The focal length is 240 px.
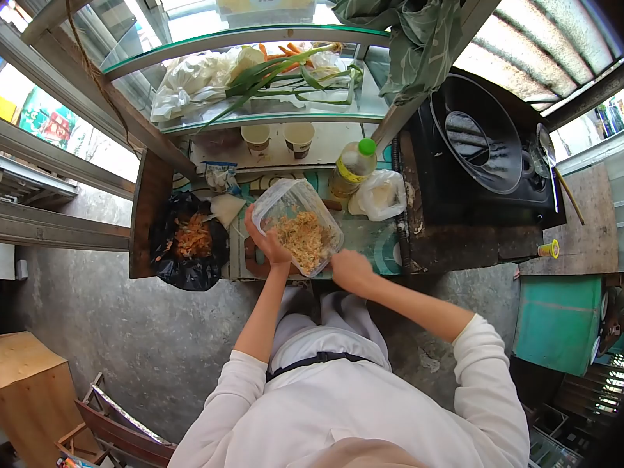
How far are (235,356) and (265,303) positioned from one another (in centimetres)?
11.5

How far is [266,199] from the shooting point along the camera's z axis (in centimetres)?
44.6

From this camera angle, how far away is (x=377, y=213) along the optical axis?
543mm

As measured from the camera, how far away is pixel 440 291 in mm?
1568

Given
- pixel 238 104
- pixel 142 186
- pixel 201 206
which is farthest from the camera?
pixel 201 206

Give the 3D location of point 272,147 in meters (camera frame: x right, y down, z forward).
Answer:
(-0.104, -0.230, 0.605)

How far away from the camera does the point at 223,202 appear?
576 mm

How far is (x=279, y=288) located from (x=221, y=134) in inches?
14.76

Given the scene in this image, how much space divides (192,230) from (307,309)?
0.862m

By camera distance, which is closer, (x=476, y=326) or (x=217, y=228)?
(x=476, y=326)

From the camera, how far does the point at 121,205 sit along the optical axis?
1.373 metres

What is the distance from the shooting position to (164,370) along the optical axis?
1.326 meters

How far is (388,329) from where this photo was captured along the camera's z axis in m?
1.610

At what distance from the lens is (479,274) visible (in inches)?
65.31

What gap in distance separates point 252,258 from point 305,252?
0.150 m

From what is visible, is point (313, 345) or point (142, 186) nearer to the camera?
point (313, 345)

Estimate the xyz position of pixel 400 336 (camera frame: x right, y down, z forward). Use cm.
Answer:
(65.7, 75.3, 156.5)

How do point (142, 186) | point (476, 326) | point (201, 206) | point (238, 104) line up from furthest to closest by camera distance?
point (201, 206), point (142, 186), point (238, 104), point (476, 326)

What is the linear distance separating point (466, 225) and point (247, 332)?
71.8cm

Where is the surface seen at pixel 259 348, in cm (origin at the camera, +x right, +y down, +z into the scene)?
(-8.9, 20.0, 37.5)

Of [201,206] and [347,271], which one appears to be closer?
[347,271]

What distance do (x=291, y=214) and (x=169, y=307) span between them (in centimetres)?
132.1

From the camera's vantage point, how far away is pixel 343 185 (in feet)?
2.003
